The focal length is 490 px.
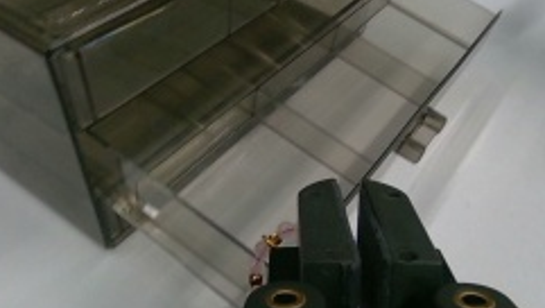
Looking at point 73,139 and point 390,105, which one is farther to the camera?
point 390,105

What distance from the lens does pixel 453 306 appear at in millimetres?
66

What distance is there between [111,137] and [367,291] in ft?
0.428

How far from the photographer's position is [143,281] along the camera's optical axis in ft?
0.710

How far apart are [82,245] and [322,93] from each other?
168 millimetres

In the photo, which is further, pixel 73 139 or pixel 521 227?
pixel 521 227

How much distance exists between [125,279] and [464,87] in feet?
0.823

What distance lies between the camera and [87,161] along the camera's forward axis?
182mm

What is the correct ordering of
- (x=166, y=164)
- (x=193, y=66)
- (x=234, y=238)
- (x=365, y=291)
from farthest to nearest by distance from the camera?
(x=166, y=164) > (x=193, y=66) > (x=234, y=238) > (x=365, y=291)

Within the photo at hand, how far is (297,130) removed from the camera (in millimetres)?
290

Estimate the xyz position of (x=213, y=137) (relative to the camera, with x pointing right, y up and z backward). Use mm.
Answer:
(-29, 8, -253)

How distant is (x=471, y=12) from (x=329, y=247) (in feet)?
0.845

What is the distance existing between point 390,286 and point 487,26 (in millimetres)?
250

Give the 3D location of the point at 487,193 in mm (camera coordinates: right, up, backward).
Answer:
(122, -22, -269)

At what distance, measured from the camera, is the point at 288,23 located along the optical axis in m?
0.261

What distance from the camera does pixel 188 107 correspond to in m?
0.221

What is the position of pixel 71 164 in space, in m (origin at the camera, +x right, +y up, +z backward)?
(-0.073, -0.004, -0.185)

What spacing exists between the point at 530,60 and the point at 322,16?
181mm

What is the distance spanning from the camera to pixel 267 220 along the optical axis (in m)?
0.245

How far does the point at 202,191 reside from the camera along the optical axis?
254mm

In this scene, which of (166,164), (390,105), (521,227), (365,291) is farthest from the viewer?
(390,105)

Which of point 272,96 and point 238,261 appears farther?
point 272,96

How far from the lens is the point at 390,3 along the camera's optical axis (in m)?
0.321
